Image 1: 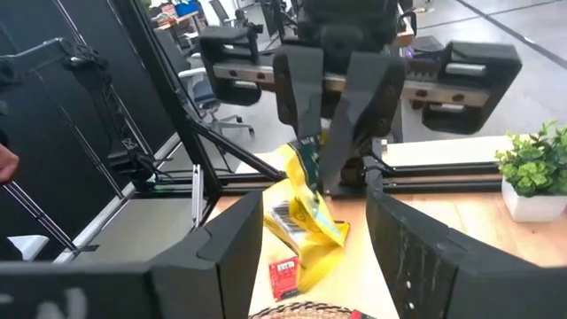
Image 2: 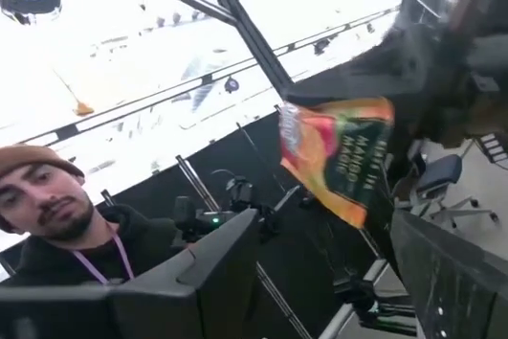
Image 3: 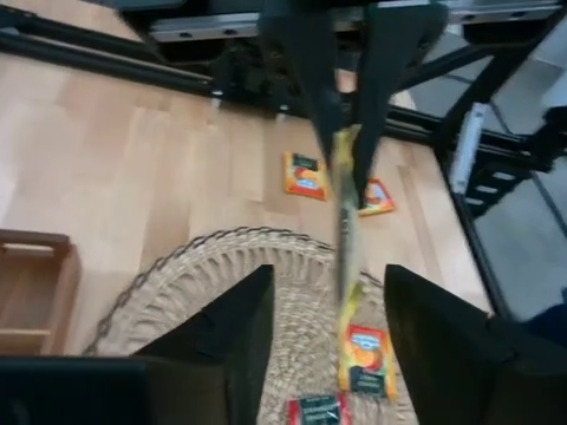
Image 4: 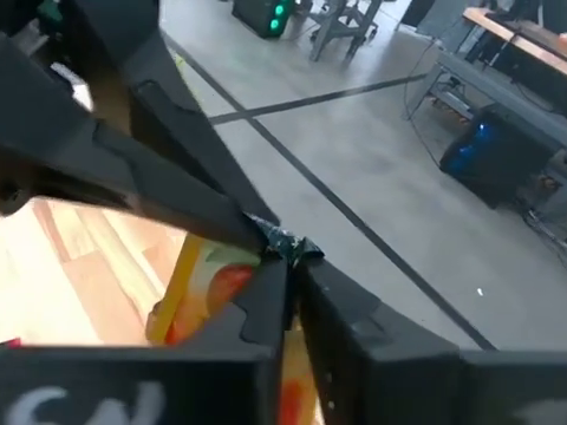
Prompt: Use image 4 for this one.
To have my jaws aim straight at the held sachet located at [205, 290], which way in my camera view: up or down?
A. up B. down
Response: B

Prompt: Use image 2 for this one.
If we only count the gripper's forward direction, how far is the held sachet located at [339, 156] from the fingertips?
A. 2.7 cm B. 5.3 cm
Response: B

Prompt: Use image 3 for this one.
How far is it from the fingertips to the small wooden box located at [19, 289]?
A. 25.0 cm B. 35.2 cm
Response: B

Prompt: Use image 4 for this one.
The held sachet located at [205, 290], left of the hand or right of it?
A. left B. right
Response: A

